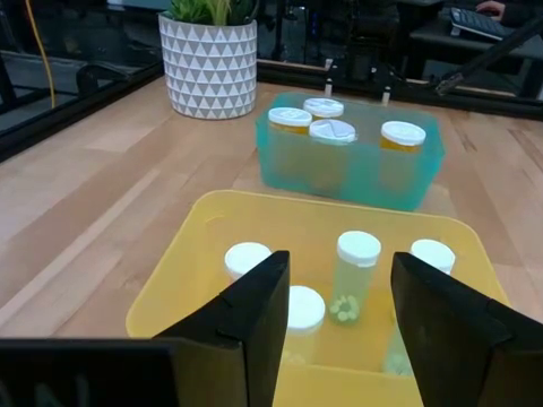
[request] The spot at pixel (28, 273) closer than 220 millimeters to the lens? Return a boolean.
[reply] false
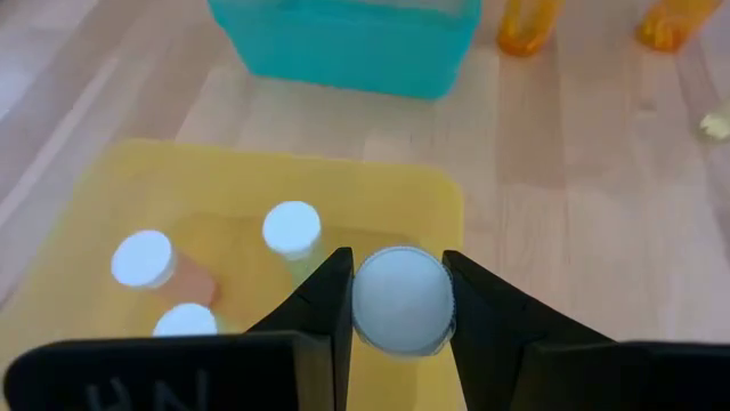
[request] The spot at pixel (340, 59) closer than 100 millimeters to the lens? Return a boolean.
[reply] false
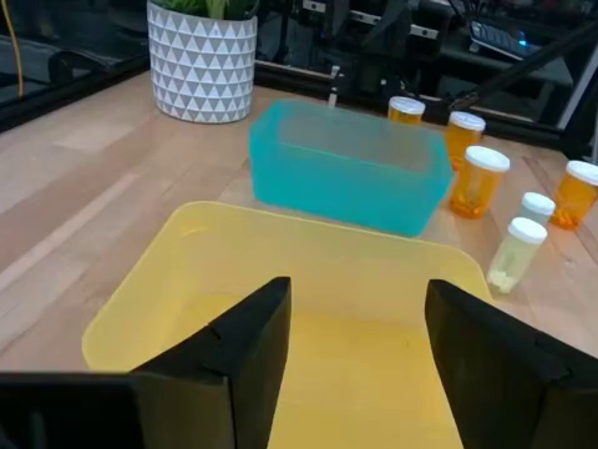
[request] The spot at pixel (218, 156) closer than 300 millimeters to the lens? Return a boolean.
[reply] false
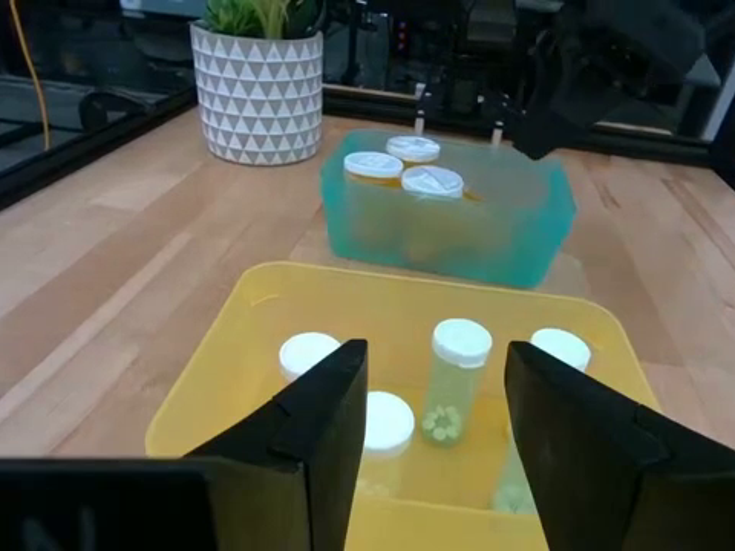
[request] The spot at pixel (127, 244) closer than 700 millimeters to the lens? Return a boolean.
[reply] true
